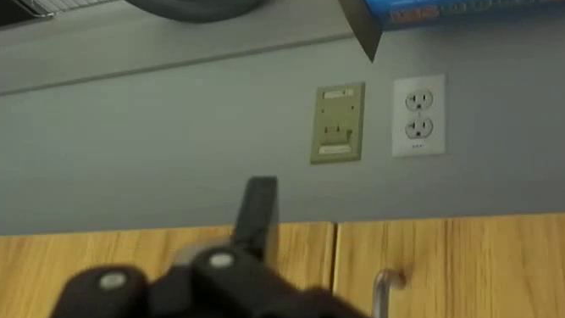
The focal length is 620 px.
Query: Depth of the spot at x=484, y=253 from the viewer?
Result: ~31.6 centimeters.
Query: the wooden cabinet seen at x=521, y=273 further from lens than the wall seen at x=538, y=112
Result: No.
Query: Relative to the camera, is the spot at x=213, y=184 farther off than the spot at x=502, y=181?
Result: Yes.
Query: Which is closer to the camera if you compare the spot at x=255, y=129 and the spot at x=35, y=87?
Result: The spot at x=255, y=129.
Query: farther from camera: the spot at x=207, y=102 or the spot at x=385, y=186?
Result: The spot at x=207, y=102.
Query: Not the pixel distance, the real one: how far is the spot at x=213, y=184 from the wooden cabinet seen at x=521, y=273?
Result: ~62.5 centimeters.
